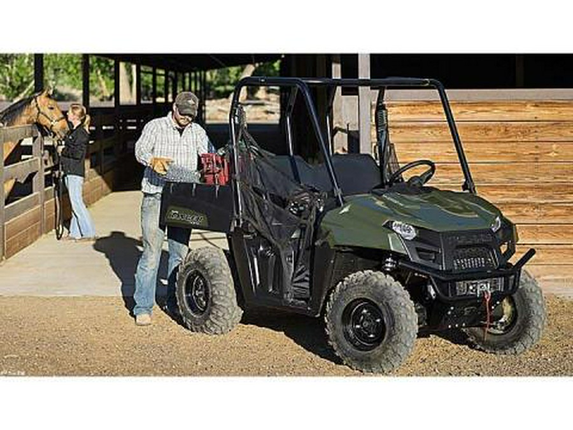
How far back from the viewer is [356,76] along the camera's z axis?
15.8m

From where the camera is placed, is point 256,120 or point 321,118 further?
point 256,120

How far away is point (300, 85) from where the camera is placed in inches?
284

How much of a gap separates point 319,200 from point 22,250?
568 cm

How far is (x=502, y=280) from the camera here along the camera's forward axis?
7.04 m

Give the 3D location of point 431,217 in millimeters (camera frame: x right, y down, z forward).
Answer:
(882, 16, 6988)

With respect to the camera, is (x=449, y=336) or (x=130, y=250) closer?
(x=449, y=336)

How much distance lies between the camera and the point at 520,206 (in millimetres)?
9930

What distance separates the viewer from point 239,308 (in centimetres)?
803

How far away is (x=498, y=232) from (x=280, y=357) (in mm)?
1620

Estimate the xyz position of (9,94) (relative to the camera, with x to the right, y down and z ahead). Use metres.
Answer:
(-10.08, -4.37, 41.72)

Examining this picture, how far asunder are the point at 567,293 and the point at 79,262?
478cm

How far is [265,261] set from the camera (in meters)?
7.71

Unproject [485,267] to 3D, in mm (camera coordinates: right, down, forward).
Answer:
(1219, 324, 7031)

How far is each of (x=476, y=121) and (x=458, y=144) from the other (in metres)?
2.33

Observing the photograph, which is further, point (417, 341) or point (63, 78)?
point (63, 78)

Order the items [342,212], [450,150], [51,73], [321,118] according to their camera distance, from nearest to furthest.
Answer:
[342,212]
[450,150]
[321,118]
[51,73]

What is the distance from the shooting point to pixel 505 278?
7.05m

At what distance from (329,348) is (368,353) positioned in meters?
0.90

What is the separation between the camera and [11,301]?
9500 mm

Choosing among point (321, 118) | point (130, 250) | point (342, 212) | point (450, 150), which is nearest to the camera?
point (342, 212)

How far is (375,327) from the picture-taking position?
272 inches

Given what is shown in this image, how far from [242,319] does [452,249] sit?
236 centimetres
